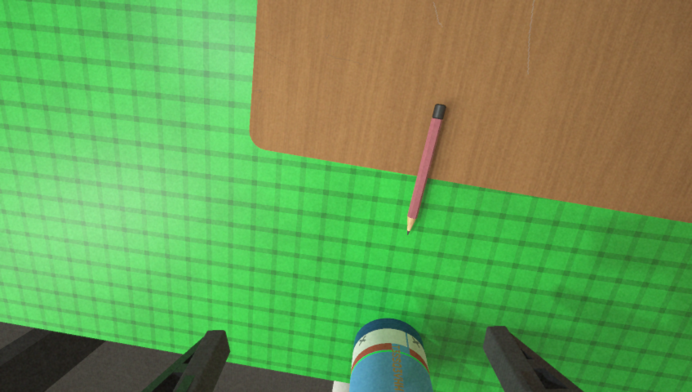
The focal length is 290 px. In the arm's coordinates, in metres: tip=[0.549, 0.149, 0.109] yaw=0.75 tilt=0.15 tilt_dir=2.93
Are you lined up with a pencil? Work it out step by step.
Pencil: pixel (425, 164)
Going straight down, the gripper lands at: (366, 215)
Error right in the image ≈ 0.047 m
Error up in the image ≈ 0.046 m
Image right, in the arm's axes = (cos(yaw), sin(yaw)) = (cos(0.75), sin(0.75)) = (0.732, 0.682)
Image up, in the arm's axes = (-sin(yaw), cos(yaw)) = (-0.682, 0.732)
Move = error right × image right + error up × image up = 0.047 × (0.732, 0.682) + 0.046 × (-0.682, 0.732) = (0.003, 0.066) m
Target = tip + move = (0.549, 0.149) + (0.003, 0.066) = (0.552, 0.215) m
Length of the move = √(0.003² + 0.066²) = 0.066 m
Lined up (within 0.02 m)? 0.066 ≥ 0.02, so no
